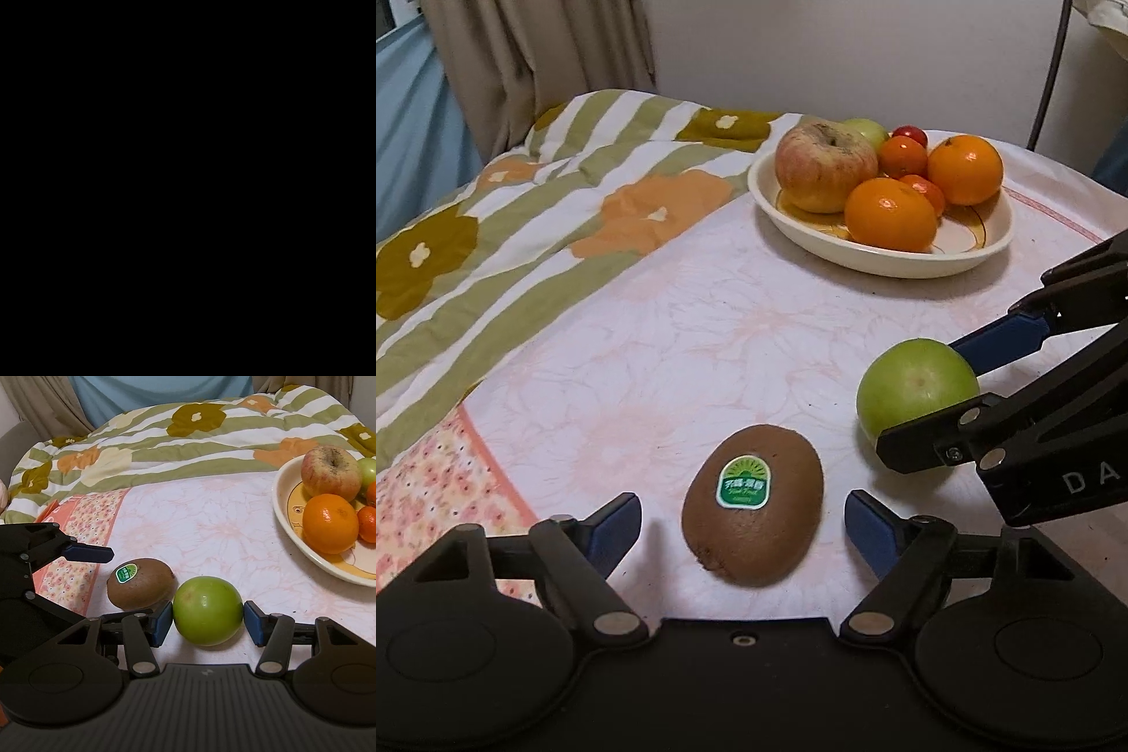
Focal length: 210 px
Say the depth of the surface at x=368, y=520.

15.7 centimetres.

how far is the striped floral quilt at x=203, y=434 from the surface at x=294, y=612 in real life

73.4 centimetres.

the depth at the kiwi at x=143, y=584?

18.5 centimetres.

Camera-to-green apple at x=208, y=610 range?

12.6 centimetres.

What's the distance between the surface at x=314, y=484 and the white bowl at x=347, y=575?

10.4 centimetres.

Give me the depth of the striped floral quilt at x=203, y=434.

69.0 centimetres.

How far do you reckon the kiwi at x=143, y=584 is from the green apple at x=208, y=610?

7.8 centimetres.

What's the length of the vector from the surface at x=330, y=437 to the surface at x=280, y=479?

58.5 centimetres.

